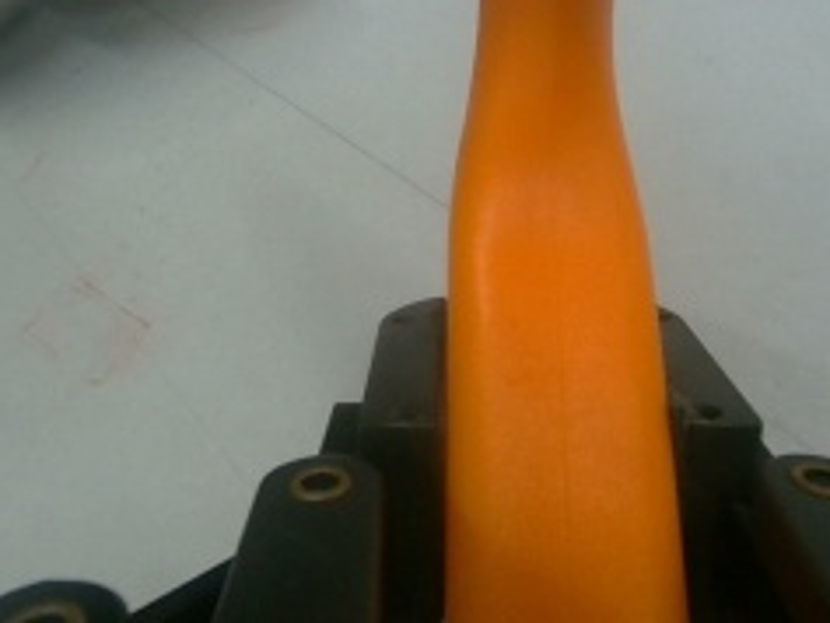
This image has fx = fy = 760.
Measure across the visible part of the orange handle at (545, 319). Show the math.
Physical size ≈ 2.2 cm
Edge pixels: (451, 322), (654, 316)
Size in pixels = √((654 - 451)² + (322 - 316)²) = 203 px
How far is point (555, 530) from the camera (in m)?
0.07
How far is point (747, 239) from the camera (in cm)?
19.3
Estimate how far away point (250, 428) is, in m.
0.20
